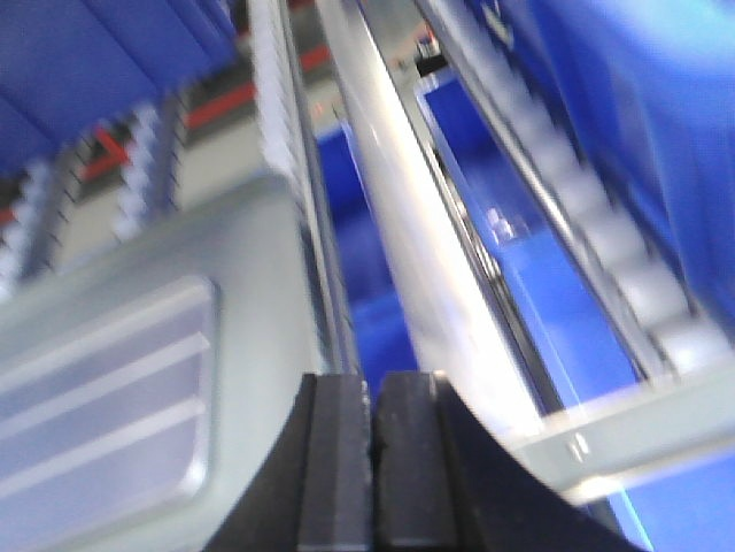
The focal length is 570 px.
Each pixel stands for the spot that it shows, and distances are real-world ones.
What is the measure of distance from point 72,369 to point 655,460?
1.155 ft

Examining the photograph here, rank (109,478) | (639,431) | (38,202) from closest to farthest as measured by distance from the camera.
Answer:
(639,431) → (109,478) → (38,202)

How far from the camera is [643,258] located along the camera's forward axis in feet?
0.96

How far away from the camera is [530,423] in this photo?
25.3 cm

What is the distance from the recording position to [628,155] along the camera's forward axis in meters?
0.29

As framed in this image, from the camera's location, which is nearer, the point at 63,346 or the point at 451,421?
the point at 451,421

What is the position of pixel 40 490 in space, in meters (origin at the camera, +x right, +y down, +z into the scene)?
(-0.194, 0.138, 0.339)

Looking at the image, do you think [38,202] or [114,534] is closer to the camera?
[114,534]

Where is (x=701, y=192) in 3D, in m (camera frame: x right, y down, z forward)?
(0.135, -0.026, 0.232)

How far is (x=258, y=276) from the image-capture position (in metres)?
0.36

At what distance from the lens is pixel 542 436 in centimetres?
24.8

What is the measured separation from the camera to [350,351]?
1.080 feet

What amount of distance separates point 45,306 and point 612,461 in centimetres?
40.8

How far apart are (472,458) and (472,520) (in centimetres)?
1.3

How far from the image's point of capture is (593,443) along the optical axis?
0.25 metres

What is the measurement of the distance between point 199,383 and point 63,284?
0.614 feet

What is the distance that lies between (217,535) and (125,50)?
2.036ft

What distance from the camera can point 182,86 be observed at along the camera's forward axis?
27.49 inches

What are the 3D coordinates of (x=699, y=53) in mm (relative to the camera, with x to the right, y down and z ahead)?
(90, -55, 154)

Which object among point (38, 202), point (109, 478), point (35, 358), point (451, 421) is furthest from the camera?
point (38, 202)

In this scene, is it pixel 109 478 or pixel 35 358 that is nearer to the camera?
pixel 109 478

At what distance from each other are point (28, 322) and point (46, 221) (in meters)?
0.22

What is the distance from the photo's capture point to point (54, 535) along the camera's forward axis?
30.7 cm
